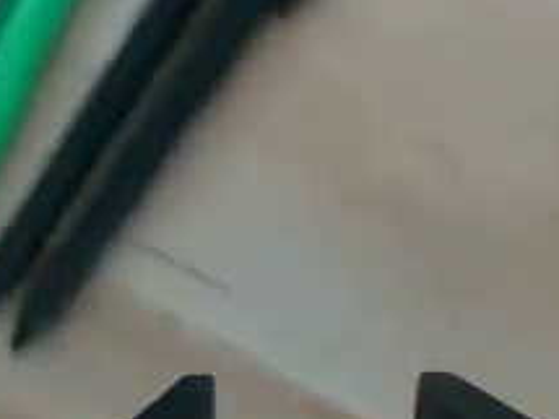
Q1. For this image, determine the depth of the loose pens seen at x=167, y=71. Report lengths in centimetres. Digits only.
A1. 19.3

Q2. Report the depth value at the point at x=128, y=180. Report lengths in centimetres. Digits only.
A2. 19.7

Q3. need distance the loose pens seen at x=167, y=71 to the point at x=29, y=32
Report lengths in centimetres. Digits only.
A3. 3.5

